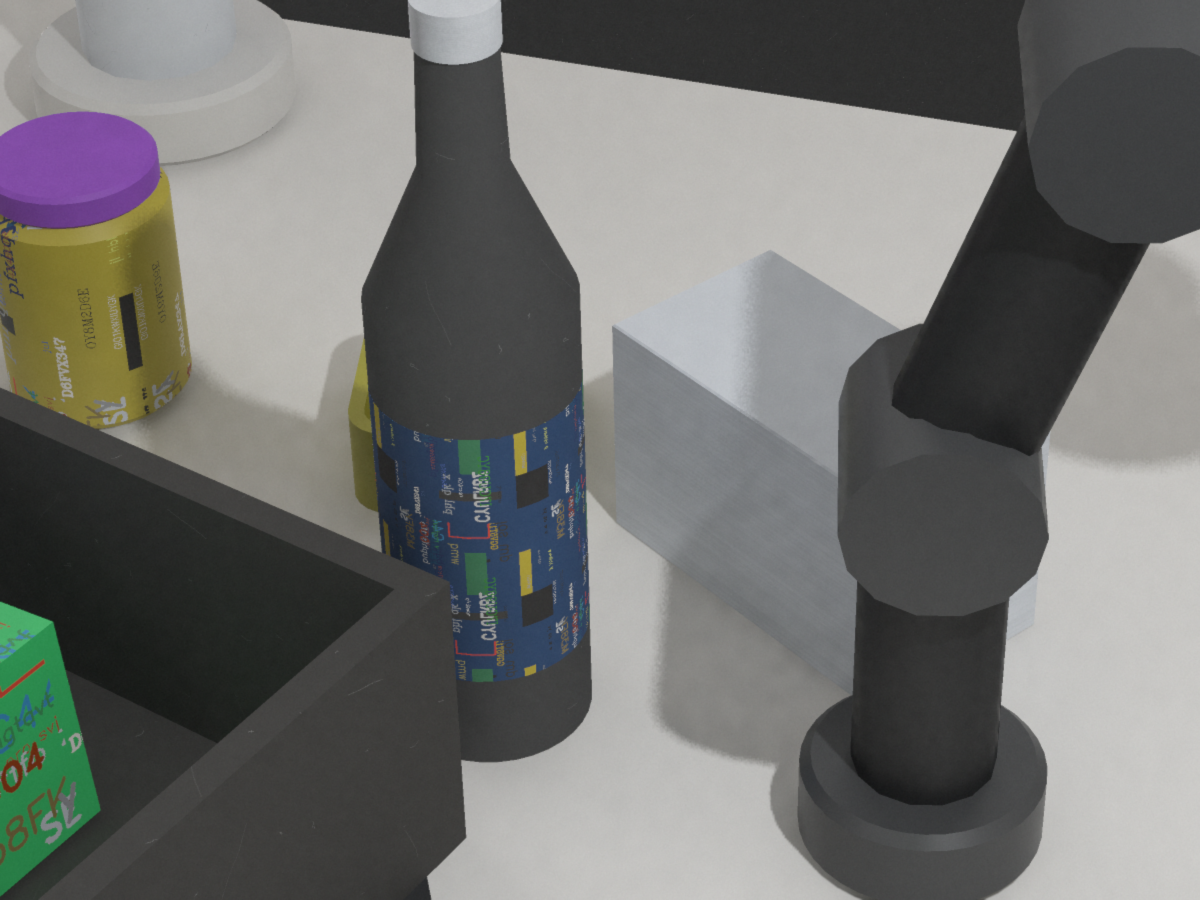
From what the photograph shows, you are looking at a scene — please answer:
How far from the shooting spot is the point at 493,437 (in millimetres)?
1028

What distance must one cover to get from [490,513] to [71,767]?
178mm

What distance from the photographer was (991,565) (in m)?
0.96

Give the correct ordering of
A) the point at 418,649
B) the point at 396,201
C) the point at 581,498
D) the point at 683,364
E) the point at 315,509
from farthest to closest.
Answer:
the point at 396,201, the point at 315,509, the point at 683,364, the point at 581,498, the point at 418,649

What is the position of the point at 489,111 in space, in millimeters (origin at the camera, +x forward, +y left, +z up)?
(981, 36, 111)

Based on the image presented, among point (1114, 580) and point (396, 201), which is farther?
point (396, 201)

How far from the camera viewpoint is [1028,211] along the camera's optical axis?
905 millimetres

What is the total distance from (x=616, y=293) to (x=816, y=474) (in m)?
0.29

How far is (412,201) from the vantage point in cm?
100.4

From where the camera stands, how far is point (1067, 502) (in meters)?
1.24

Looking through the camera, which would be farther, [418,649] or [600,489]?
[600,489]

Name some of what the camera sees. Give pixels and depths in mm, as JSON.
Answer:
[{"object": "jar", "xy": [90, 269], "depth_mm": 1237}]

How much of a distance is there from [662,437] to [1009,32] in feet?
6.71

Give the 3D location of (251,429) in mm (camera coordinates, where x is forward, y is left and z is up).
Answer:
(1289, 150, 9)

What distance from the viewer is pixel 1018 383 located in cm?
93.4

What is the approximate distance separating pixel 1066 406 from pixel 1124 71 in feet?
1.47

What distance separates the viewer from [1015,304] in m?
0.92

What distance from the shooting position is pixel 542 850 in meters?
1.08
